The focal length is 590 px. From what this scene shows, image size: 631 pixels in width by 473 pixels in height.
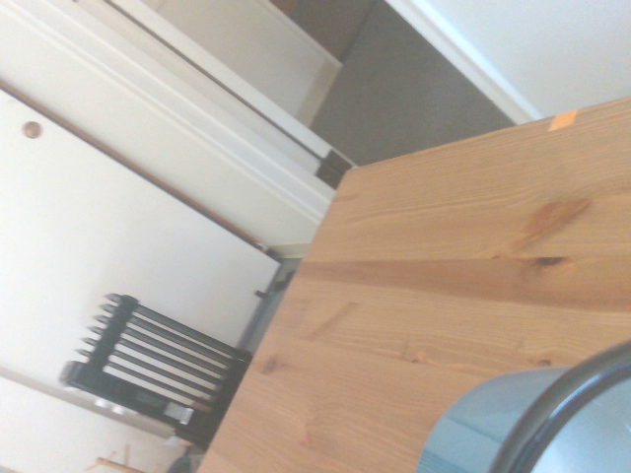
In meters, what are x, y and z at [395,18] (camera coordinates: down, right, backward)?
(-1.124, 0.416, -2.987)

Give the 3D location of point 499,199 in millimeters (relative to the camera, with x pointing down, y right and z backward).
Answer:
(-36, 153, -489)

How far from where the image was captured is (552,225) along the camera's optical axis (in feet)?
1.407

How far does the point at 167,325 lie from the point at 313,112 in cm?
161.4

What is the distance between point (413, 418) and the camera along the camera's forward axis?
1.448 feet

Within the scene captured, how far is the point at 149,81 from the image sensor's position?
1613mm

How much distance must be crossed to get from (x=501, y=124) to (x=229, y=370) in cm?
122.7

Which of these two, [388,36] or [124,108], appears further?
[388,36]

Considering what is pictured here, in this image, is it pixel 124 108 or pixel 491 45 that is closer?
pixel 491 45

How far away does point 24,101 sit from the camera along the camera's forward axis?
2.081 meters

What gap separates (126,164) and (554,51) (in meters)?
1.753

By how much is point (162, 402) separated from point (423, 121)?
52.82 inches

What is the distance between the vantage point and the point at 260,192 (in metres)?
2.081

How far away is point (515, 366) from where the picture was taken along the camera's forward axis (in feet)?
1.289

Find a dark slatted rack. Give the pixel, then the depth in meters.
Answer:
(157, 366), 2.042 meters

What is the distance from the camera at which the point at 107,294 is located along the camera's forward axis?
2.170 m

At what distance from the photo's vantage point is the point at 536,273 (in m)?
0.418

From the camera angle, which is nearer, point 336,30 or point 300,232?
point 300,232
